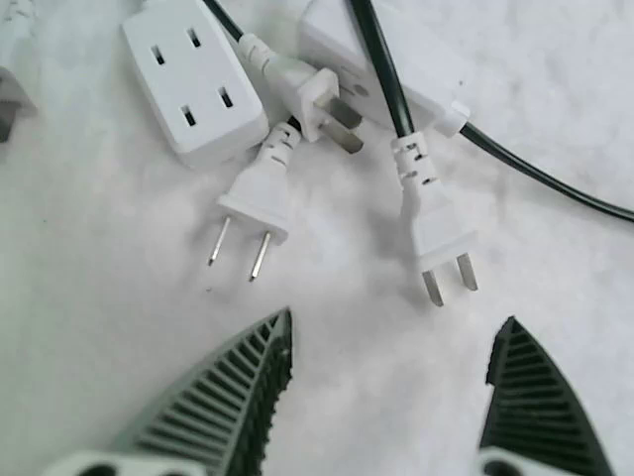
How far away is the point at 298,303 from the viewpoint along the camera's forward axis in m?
0.146

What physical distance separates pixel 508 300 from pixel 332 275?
0.190ft

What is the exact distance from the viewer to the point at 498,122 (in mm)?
153

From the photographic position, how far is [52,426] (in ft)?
0.450

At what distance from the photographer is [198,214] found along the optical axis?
0.151 meters

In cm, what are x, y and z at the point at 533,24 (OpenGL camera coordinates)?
(7.7, 7.6, -15.9)

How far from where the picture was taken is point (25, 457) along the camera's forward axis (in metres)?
0.134

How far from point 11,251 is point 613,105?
20.6cm

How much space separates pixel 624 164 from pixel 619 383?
7.1 cm

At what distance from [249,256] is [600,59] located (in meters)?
0.143

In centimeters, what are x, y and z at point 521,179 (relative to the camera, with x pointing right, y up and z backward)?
(7.0, 2.0, -15.3)

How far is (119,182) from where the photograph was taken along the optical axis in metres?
0.153

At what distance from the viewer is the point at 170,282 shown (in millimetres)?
147

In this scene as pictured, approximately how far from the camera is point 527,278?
5.79 inches
